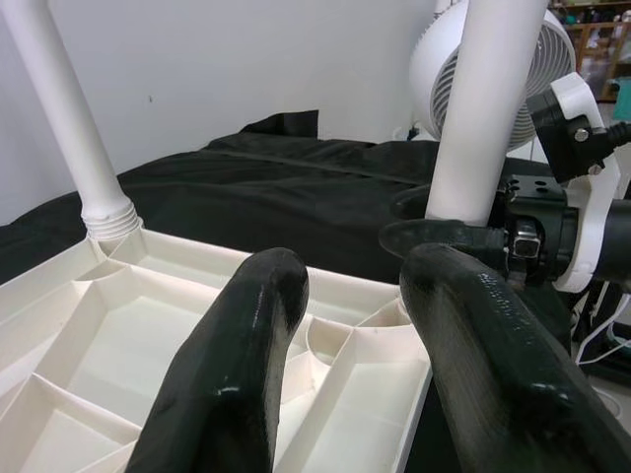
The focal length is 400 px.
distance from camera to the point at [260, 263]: 3.4 in
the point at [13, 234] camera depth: 18.9 in
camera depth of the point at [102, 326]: 12.8 in
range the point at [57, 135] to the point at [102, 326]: 6.7 in
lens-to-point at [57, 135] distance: 13.6 in
